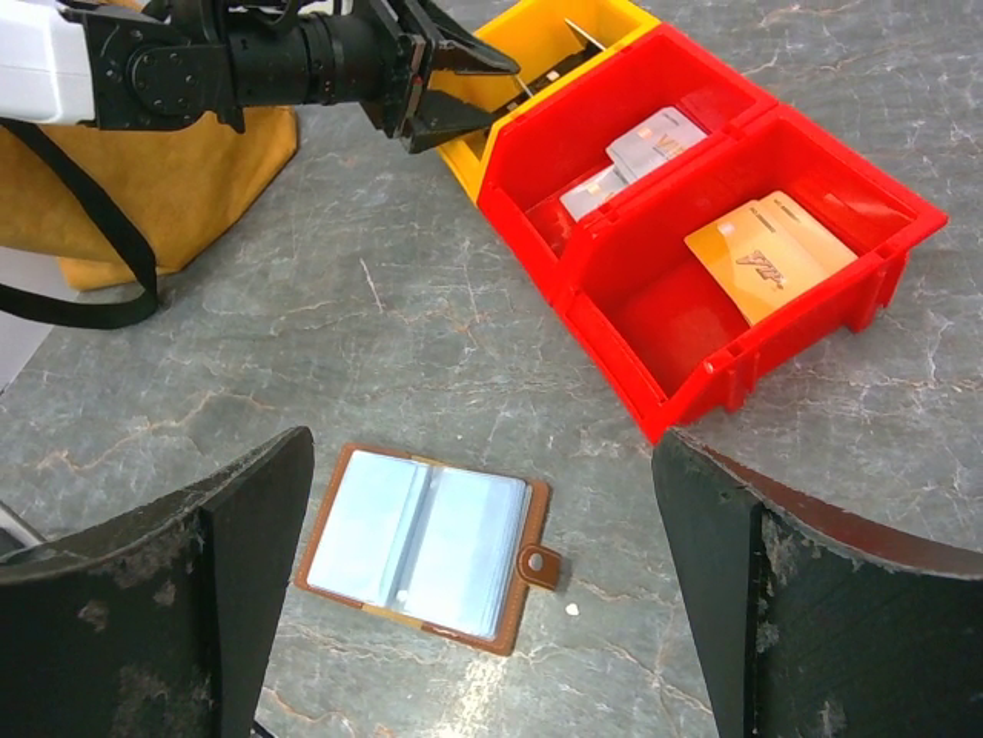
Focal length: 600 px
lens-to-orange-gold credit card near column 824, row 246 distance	36.3 cm
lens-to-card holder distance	38.4 cm
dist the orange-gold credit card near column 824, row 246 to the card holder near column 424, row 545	30.8 cm
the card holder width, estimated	10.2 cm
